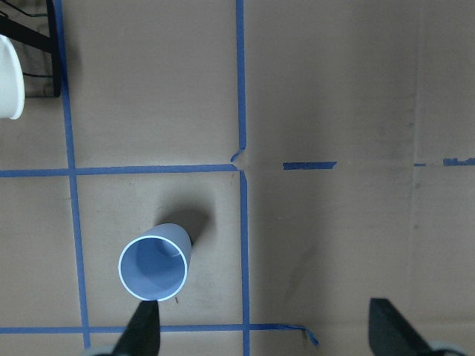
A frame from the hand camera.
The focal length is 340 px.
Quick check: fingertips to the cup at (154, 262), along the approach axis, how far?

approximately 0.304 m

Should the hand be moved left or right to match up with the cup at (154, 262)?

left

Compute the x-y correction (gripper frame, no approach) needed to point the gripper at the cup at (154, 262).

left 0.130 m, down 0.090 m

